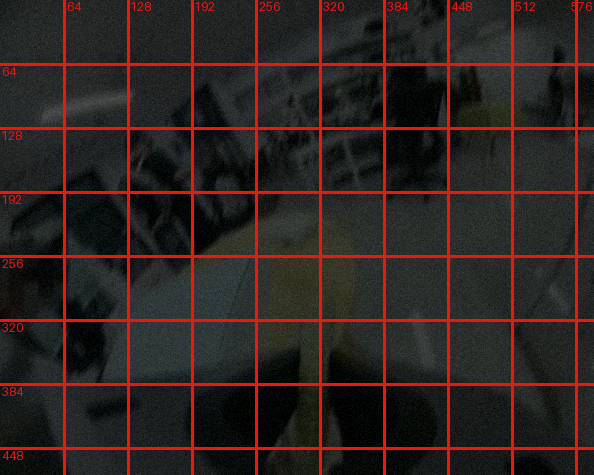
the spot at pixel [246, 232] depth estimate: 0.59 m
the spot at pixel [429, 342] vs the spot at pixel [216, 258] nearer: the spot at pixel [216, 258]
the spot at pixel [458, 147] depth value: 2.24 m
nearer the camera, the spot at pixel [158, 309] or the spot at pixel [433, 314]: the spot at pixel [158, 309]
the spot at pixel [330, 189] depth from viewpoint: 2.88 m
